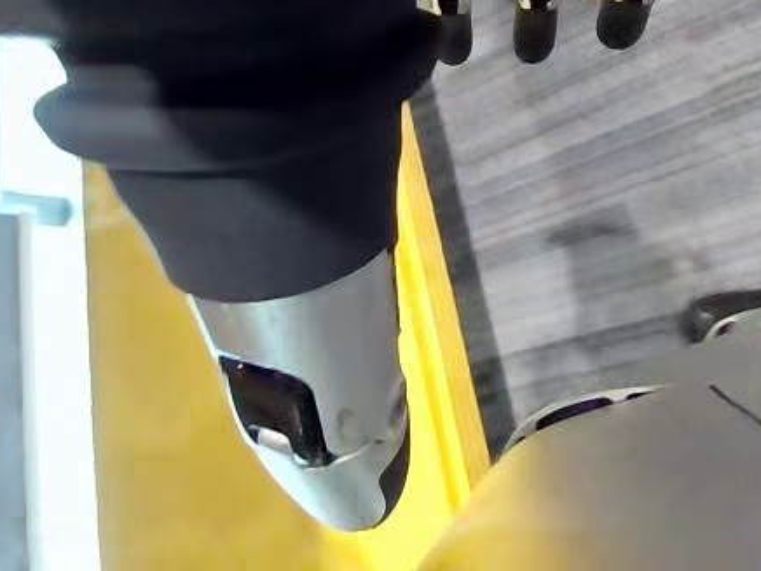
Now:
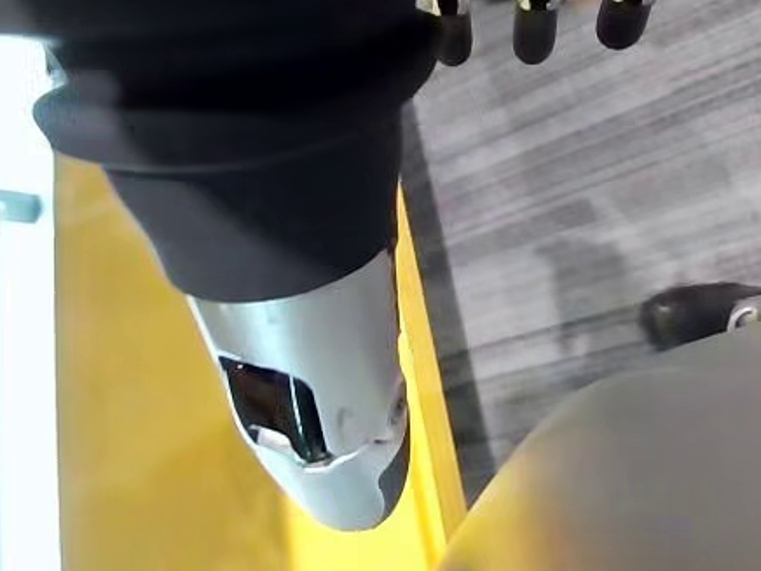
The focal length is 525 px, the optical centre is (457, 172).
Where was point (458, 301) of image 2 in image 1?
[487, 306]
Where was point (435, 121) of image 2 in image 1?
[460, 122]
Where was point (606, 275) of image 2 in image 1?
[644, 281]
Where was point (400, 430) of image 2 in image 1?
on the gripper
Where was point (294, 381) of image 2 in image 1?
on the gripper
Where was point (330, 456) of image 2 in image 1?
on the gripper
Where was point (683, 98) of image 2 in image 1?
[722, 97]
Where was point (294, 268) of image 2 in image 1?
on the gripper
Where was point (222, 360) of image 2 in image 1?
on the gripper
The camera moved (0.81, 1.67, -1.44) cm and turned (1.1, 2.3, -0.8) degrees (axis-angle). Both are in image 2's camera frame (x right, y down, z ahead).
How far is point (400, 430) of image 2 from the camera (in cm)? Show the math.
In image 1: it moves with the camera, so can't triangulate
Depth ≈ 8.9 cm
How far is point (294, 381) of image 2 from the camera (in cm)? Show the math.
In image 1: it moves with the camera, so can't triangulate
Depth ≈ 7.0 cm
